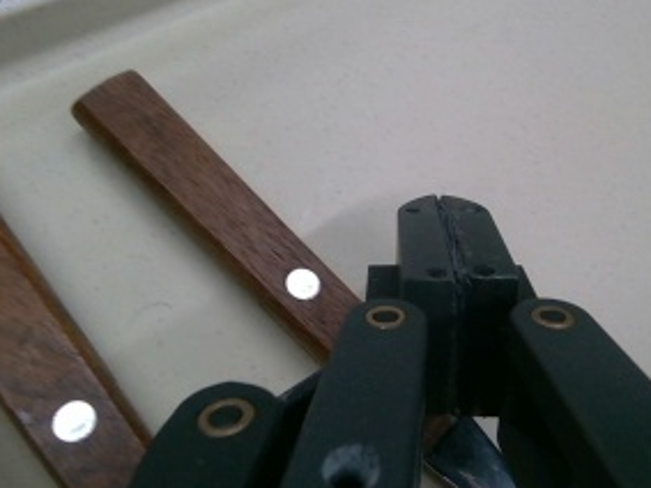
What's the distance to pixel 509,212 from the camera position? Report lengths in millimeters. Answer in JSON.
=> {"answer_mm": 125}
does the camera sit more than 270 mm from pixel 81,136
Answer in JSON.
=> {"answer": false}
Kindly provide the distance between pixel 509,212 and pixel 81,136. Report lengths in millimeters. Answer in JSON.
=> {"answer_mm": 102}
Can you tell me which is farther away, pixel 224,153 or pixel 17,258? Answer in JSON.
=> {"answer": "pixel 224,153"}
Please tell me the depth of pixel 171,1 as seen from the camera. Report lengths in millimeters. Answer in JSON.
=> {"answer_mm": 131}
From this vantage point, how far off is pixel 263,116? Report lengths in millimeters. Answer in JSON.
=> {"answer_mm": 125}
